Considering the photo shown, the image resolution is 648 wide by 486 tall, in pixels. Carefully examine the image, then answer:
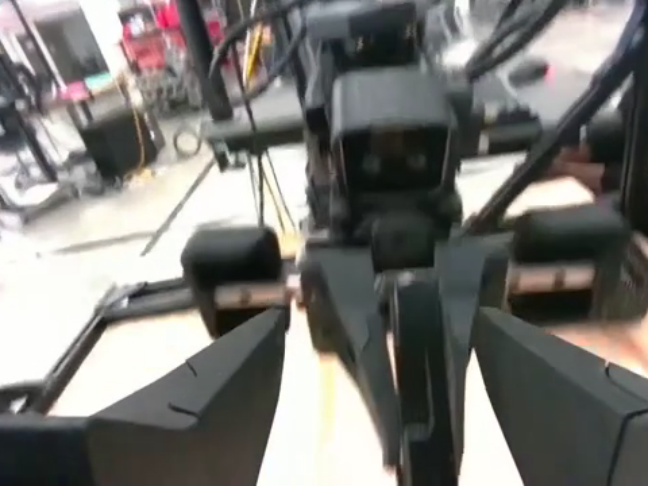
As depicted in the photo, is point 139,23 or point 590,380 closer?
point 590,380

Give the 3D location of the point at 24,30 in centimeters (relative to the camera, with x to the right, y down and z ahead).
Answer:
(-275.5, -196.1, 413.1)

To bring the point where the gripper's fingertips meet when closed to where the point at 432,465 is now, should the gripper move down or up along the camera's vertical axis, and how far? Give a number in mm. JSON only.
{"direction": "down", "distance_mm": 39}

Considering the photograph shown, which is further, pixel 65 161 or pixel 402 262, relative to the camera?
pixel 65 161

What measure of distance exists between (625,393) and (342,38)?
189mm

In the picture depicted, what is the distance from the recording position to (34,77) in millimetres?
3862

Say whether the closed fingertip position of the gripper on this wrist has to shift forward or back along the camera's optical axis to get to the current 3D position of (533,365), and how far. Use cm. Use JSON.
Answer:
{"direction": "back", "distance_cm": 3.2}

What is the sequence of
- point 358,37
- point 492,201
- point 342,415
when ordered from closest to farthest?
point 358,37
point 342,415
point 492,201

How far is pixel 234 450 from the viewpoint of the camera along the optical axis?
7.1 cm

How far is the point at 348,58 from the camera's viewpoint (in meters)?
0.21

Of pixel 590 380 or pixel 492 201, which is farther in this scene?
pixel 492 201

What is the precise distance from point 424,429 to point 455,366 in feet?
0.07

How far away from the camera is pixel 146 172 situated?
172.15 inches

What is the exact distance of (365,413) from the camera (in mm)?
390

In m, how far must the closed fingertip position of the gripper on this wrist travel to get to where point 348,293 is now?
0.05

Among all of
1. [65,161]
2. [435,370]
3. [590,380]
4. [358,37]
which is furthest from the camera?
[65,161]

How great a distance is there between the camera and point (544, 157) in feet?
1.57

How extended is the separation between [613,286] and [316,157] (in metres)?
0.20

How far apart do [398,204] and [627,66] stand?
15.67 inches

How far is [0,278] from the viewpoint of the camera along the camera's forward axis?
121.40 inches

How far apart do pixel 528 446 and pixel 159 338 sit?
0.55 m

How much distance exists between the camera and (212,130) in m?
0.91

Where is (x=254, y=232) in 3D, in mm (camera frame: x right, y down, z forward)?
(-29, -4, 187)

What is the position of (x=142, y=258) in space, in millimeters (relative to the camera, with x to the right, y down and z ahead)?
(-1161, 100, 2847)

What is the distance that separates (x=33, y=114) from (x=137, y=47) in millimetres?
1349

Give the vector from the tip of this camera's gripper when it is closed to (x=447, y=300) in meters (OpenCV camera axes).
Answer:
(0.027, -0.001, 0.038)

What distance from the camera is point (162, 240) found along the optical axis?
3012 millimetres
